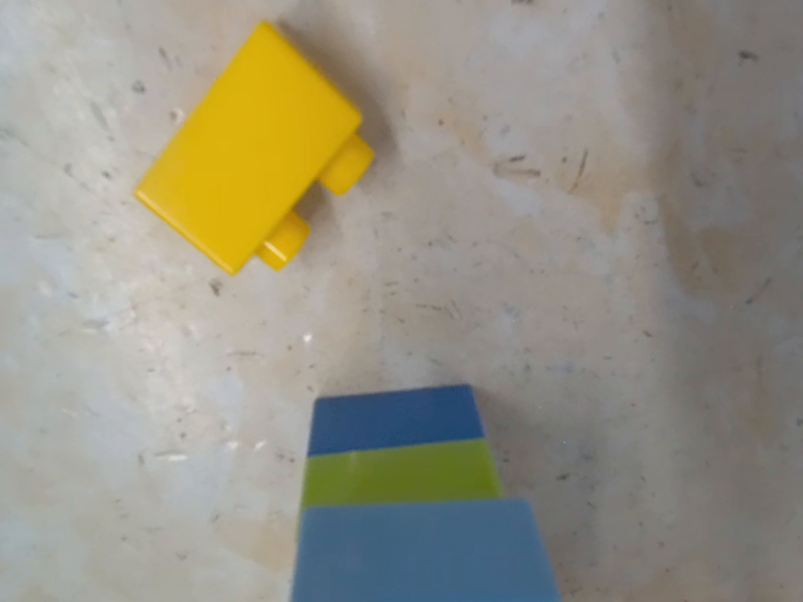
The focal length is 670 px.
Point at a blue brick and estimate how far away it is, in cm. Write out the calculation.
Position in the image: (418, 416)
Endpoints: (312, 427), (477, 411)
Size in pixels = √((477 − 312)² + (427 − 411)²) = 166 px
Physical size ≈ 3.0 cm
Depth = focal length × physical size / size in pixels = 670 × 3.0 / 166 = 12.1 cm
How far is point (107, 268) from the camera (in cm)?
11.8
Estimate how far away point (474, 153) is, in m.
0.12
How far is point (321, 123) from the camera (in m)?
0.10
